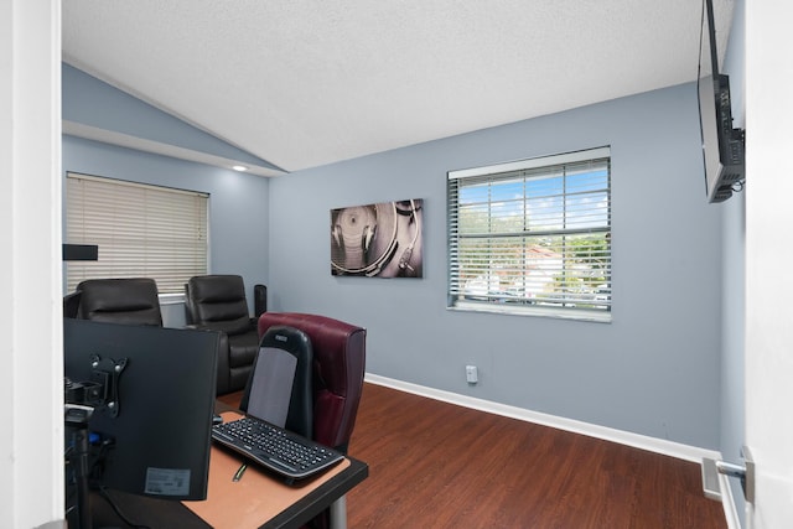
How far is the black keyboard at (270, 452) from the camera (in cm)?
105.2
